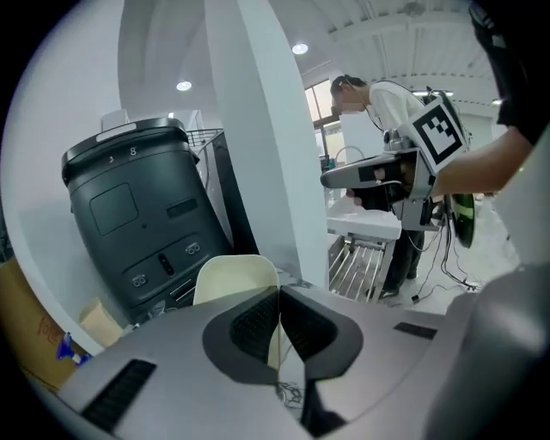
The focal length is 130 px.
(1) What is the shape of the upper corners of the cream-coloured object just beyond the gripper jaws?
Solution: The upper corners of the cream-coloured object are rounded.
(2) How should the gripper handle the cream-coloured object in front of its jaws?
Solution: The gripper should close gently on an edge of the object and keep it steady while lifting.
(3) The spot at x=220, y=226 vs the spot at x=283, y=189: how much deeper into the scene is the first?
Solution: 28.6 cm
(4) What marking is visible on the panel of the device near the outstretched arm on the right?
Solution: The panel bears a blocky black-and-white marker pattern.
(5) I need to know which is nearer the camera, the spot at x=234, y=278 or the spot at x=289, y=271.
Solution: the spot at x=234, y=278
